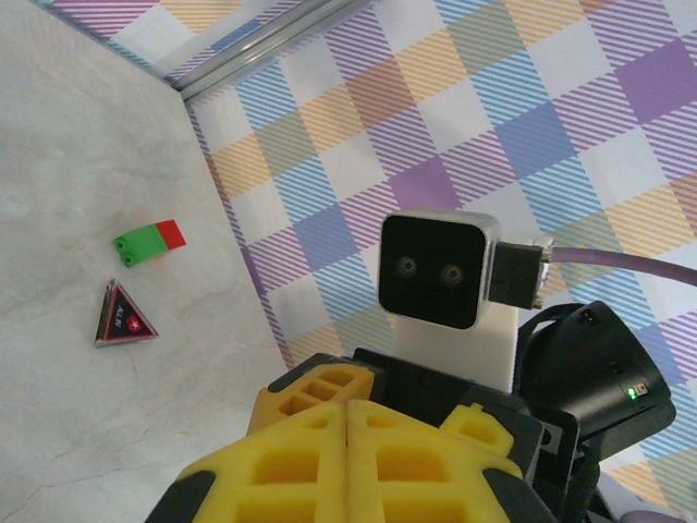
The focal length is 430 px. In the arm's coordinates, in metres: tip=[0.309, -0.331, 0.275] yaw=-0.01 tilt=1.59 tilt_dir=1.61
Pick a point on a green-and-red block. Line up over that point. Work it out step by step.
Green-and-red block: at (146, 242)
Spot straight below the gripper: left of the image
Error right in the image ≈ -0.021 m, after correcting for the viewing angle (in raw pixels, the point is right of the landing spot)
Error up in the image ≈ 0.331 m
Image right, in the arm's axes = (cos(yaw), sin(yaw)) = (cos(-0.01), sin(-0.01)) = (1.000, -0.010)
Image up, in the arm's axes = (-sin(yaw), cos(yaw)) = (0.010, 1.000)
Move = error right * image right + error up * image up = -0.021 * (1.000, -0.010) + 0.331 * (0.010, 1.000) = (-0.018, 0.331) m
New position = tip + move = (0.309, -0.331) + (-0.018, 0.331) = (0.291, 0.000) m
Distance to move = sqrt((-0.018)^2 + 0.331^2) = 0.331 m
Lined up before moving (within 0.02 m)? 0.331 >= 0.02, so no
